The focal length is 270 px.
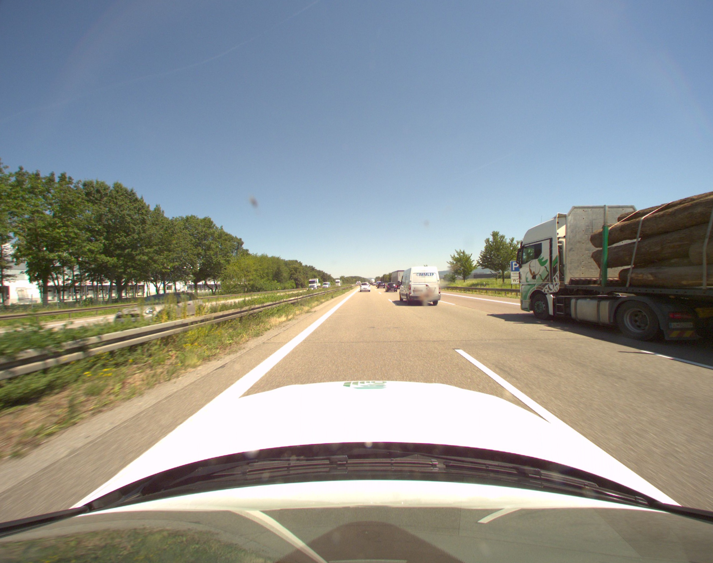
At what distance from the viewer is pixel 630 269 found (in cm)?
801

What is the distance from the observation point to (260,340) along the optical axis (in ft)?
24.1

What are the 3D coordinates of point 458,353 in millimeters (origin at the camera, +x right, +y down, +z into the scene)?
(2014, 1499, 5519)

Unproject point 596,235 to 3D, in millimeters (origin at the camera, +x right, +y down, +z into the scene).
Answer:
(6989, -1302, 7941)

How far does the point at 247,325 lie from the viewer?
8691 mm

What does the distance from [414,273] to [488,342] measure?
9.72 metres

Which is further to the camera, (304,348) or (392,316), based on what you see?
(392,316)

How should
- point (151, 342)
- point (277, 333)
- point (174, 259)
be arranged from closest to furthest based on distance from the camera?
1. point (151, 342)
2. point (277, 333)
3. point (174, 259)

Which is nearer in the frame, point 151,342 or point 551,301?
point 151,342

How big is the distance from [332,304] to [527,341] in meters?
13.5

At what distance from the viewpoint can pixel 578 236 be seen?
27.5 ft

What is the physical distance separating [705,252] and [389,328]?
24.1 feet

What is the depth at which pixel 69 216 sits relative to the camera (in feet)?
115

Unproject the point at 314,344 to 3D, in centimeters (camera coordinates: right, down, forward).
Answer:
(-115, 156, 651)

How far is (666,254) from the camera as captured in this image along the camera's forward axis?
623 centimetres

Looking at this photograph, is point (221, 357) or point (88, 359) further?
point (221, 357)

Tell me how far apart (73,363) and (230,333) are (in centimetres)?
369

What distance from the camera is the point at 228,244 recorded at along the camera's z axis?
67.2 metres

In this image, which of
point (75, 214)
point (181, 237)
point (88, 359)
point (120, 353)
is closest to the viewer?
point (88, 359)

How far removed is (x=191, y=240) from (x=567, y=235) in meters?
64.1

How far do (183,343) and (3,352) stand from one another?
3.13 m

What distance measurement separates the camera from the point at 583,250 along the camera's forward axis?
8.58 meters

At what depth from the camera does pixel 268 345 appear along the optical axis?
6369 mm
